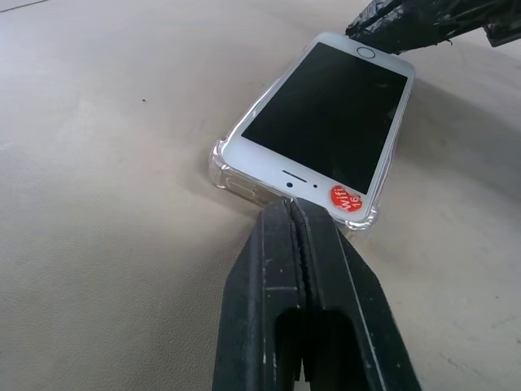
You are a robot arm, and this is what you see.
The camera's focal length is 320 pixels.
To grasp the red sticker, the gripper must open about 1.1 cm.
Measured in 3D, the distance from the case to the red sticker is 4.1 cm.
